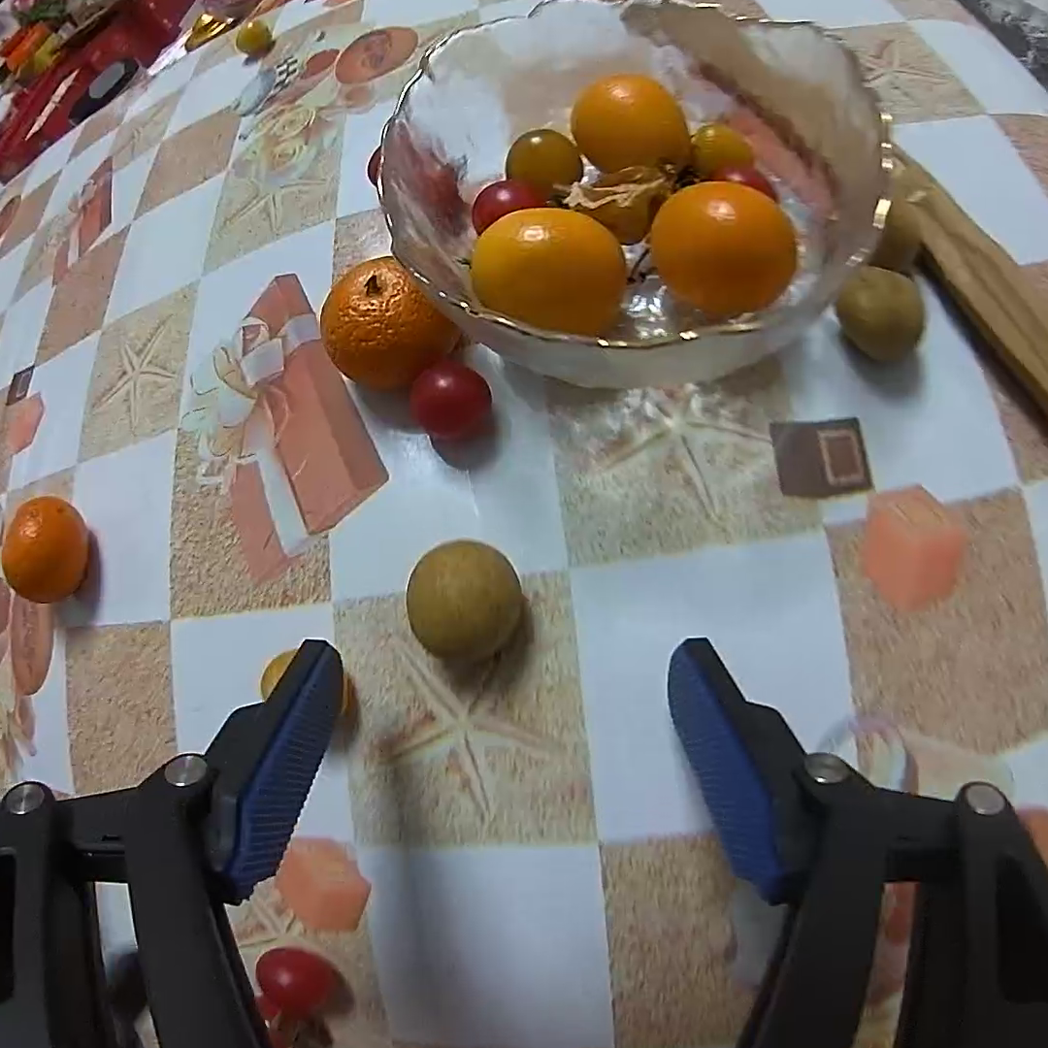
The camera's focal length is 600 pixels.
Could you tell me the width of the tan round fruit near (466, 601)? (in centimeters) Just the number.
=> 2.7
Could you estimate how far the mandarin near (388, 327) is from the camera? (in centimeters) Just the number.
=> 14.0
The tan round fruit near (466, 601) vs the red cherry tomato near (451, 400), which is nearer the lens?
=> tan round fruit
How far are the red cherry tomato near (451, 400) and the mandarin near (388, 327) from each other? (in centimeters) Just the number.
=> 2.4
